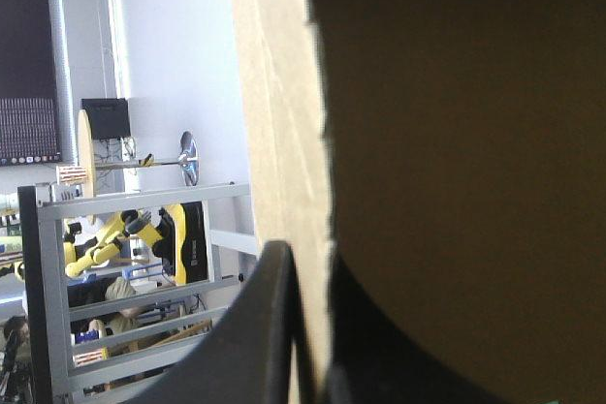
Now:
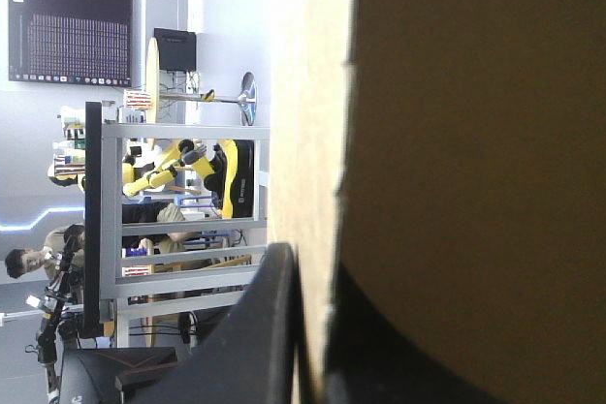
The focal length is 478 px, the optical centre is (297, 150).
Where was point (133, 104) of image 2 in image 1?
[67, 179]
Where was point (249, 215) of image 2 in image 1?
[204, 277]
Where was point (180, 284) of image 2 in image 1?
[139, 364]
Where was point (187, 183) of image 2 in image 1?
[133, 253]
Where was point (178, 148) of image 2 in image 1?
[121, 218]
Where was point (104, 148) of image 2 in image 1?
[42, 233]
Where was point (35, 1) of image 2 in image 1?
out of view
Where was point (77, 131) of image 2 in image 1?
[8, 217]
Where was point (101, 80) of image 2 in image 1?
[29, 159]
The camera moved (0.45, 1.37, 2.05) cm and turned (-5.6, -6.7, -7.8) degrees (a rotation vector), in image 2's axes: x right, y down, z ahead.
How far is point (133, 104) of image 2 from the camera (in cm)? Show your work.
In image 1: (67, 179)
Lens distortion: small
Without the rotation = (67, 179) rotated by (5.6, 6.7, 7.8) degrees = (133, 106)
Disparity in y = 106 − 104 = 2 px, too small to triangulate
Depth by eye ≈ 357.5 cm
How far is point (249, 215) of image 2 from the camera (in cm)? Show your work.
In image 1: (204, 277)
Lens distortion: small
Without the rotation = (204, 277) rotated by (5.6, 6.7, 7.8) degrees = (250, 217)
Disparity in y = 217 − 215 = 2 px, too small to triangulate
Depth by eye ≈ 318.2 cm
